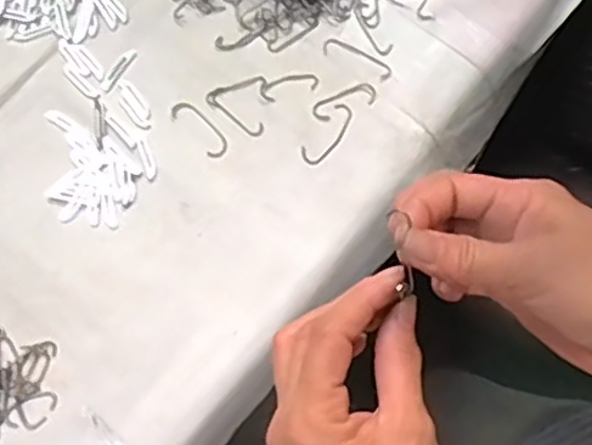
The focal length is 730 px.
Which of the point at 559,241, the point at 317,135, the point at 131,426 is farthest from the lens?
the point at 317,135

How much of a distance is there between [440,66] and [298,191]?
129mm

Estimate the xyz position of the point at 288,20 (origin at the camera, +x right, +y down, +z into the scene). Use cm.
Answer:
(-0.5, -13.9, 50.2)

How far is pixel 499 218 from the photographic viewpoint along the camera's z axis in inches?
12.19

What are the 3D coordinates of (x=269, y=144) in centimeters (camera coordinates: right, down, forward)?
(-1.8, -5.2, 48.0)

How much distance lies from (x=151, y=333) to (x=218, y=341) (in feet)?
0.14

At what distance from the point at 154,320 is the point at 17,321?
8.6 cm

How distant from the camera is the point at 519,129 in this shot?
0.66 meters

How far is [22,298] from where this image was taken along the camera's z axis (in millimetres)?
456

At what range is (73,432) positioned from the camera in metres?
0.43

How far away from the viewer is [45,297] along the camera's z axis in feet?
1.50

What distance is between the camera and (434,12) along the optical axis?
0.50 m

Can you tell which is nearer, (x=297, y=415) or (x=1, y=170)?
(x=297, y=415)

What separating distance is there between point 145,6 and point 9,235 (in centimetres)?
18.1

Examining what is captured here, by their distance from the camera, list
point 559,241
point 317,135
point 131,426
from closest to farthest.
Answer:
point 559,241 → point 131,426 → point 317,135

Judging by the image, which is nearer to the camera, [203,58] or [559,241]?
[559,241]

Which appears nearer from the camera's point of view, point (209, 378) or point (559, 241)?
point (559, 241)

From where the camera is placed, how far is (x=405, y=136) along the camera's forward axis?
47.9 cm

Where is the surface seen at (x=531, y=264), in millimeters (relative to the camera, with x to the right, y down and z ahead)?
(92, 16, 285)

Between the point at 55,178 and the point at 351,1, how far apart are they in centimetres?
23.3

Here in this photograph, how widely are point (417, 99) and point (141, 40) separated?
19.2 cm

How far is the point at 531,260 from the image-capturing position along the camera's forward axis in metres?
0.28

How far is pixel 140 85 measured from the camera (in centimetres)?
49.3
